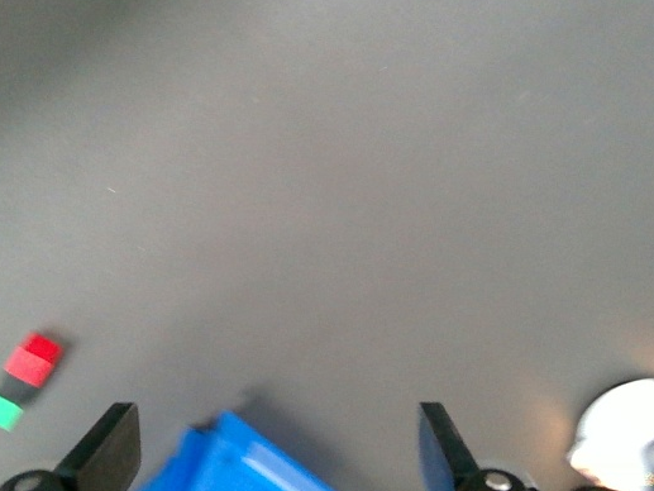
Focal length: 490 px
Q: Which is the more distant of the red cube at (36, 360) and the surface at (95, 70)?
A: The red cube at (36, 360)
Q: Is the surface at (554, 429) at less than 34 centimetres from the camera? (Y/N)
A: N
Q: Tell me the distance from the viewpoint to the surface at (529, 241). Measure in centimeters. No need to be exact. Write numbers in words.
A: Sixty centimetres
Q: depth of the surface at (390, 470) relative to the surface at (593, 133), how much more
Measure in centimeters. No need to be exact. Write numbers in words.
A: Eleven centimetres
